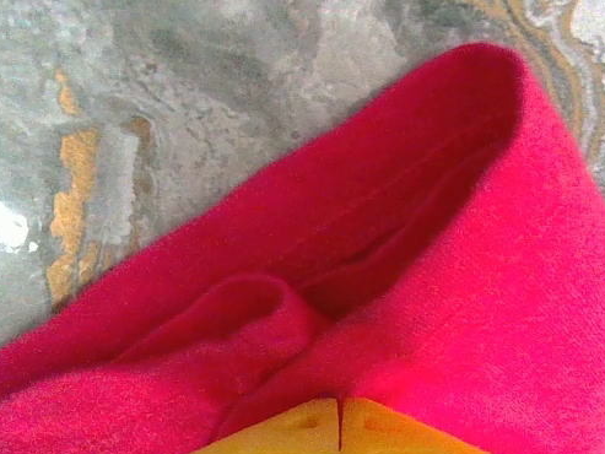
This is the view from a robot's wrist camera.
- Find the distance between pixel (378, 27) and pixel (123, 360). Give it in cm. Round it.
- 7 cm.
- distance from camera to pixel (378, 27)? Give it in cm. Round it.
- 7 cm.
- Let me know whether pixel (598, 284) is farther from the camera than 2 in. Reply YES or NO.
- YES.
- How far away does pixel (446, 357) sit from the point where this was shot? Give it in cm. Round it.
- 9 cm.
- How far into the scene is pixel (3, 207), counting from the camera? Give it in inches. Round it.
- 3 in.
